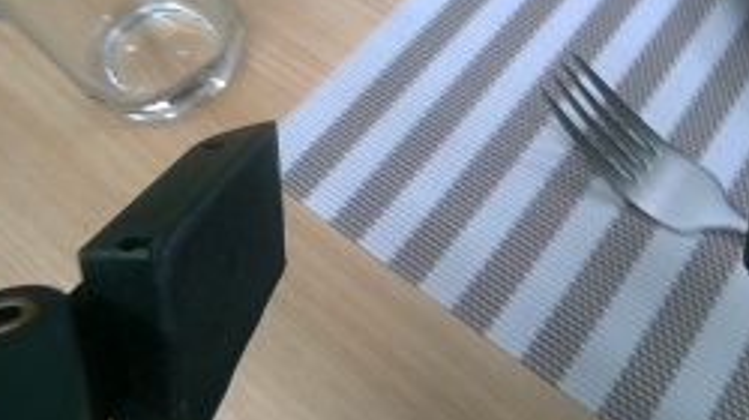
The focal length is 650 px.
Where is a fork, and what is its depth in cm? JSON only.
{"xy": [642, 163], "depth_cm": 19.4}
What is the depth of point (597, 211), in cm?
19.1
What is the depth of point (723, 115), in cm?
20.5
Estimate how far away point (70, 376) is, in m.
0.055
